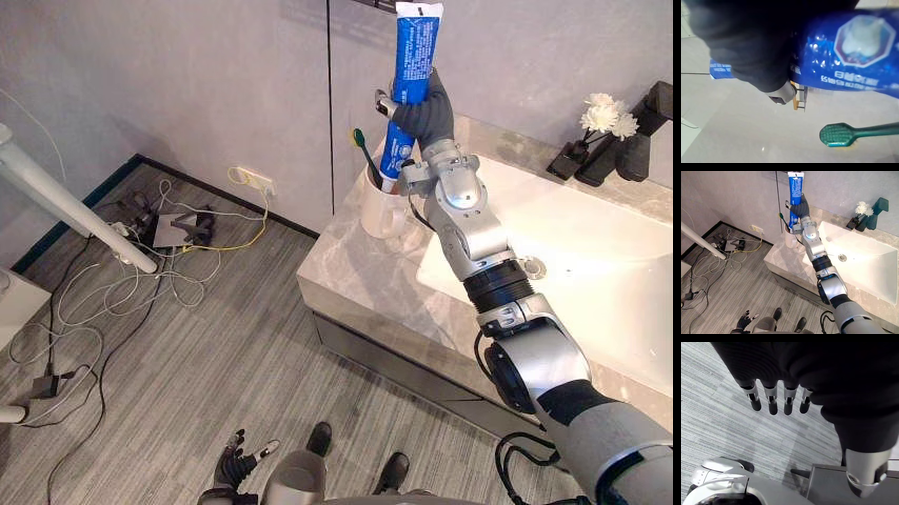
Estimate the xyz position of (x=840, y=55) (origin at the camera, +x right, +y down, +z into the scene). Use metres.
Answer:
(0.032, -0.018, 0.062)

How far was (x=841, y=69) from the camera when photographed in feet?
0.209

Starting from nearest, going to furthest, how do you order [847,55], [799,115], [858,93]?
[847,55], [858,93], [799,115]

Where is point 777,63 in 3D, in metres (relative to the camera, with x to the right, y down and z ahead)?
(-0.006, -0.014, 0.066)

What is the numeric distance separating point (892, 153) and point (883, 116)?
52.4cm

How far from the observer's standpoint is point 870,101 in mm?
450

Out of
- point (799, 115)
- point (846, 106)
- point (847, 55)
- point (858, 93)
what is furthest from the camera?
point (799, 115)

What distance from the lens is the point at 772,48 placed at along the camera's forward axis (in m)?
0.056

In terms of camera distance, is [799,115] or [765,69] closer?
[765,69]

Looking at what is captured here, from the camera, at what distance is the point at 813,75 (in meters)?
0.075

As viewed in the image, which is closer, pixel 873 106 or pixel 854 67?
pixel 854 67

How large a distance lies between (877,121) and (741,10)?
72.4cm

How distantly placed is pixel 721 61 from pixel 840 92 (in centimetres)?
48.6

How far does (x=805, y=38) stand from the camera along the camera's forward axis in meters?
0.068

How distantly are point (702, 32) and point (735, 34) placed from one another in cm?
1.3

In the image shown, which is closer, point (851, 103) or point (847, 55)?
point (847, 55)

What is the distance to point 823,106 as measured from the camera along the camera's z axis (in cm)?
54.6

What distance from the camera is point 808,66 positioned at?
7.4cm

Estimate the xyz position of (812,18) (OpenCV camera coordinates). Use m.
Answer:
(0.016, -0.042, 0.064)

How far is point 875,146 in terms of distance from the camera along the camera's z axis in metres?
0.711

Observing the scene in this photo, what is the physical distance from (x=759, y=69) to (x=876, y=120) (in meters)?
0.695

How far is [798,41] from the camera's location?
2.75 inches

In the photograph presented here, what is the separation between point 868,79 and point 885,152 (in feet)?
3.600
